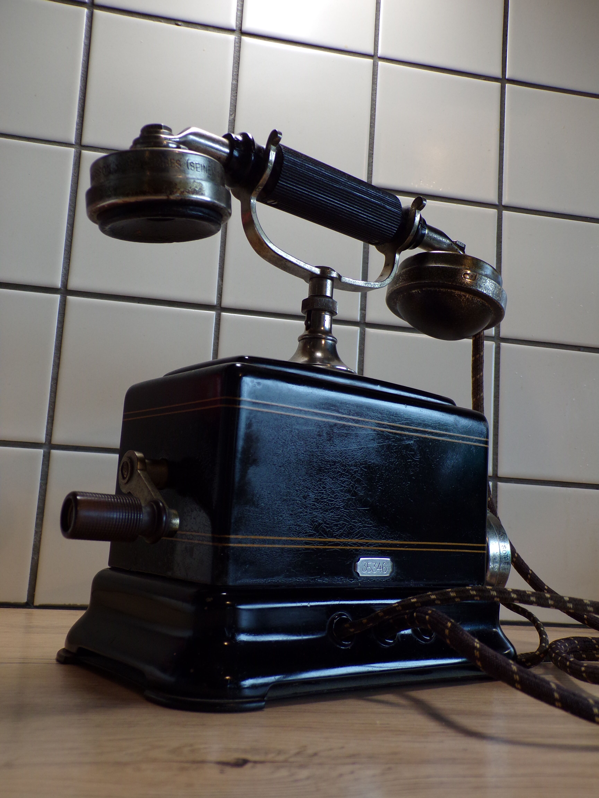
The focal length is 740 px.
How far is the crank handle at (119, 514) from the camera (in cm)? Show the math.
Opposite edges: (60, 514), (178, 520)
Physical size ≈ 4.5 cm
Apparent size = √((178 - 60)² + (520 - 514)²) = 118 px
Distance = focal length × physical size / apparent size = 740 × 4.5 / 118 = 28.2 cm
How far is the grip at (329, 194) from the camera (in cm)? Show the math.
Opposite edges: (271, 173), (400, 226)
Physical size ≈ 7.9 cm
Apparent size = √((400 - 271)² + (226 - 173)²) = 139 px
Distance = focal length × physical size / apparent size = 740 × 7.9 / 139 = 42.1 cm
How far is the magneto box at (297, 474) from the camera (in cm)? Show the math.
Opposite edges: (120, 453), (488, 460)
Physical size ≈ 19.4 cm
Apparent size = √((488 - 120)² + (460 - 453)²) = 368 px
Distance = focal length × physical size / apparent size = 740 × 19.4 / 368 = 39.0 cm
